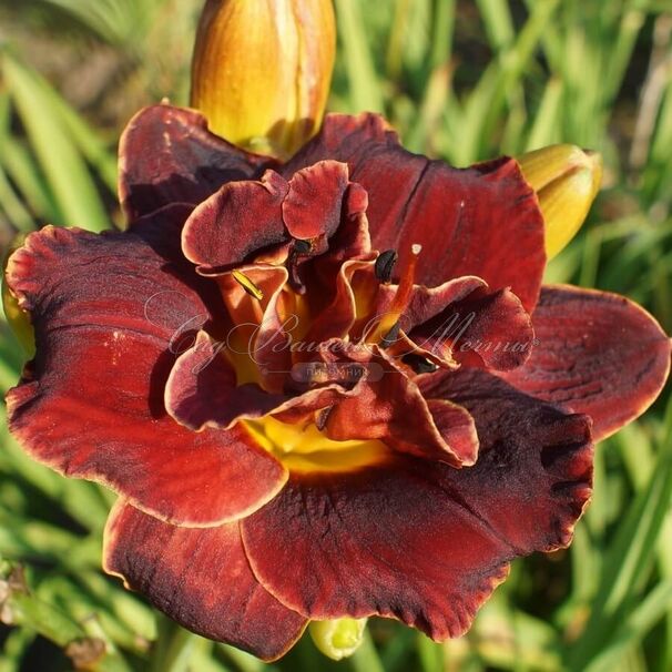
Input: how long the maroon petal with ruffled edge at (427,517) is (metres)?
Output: Approximately 0.067m
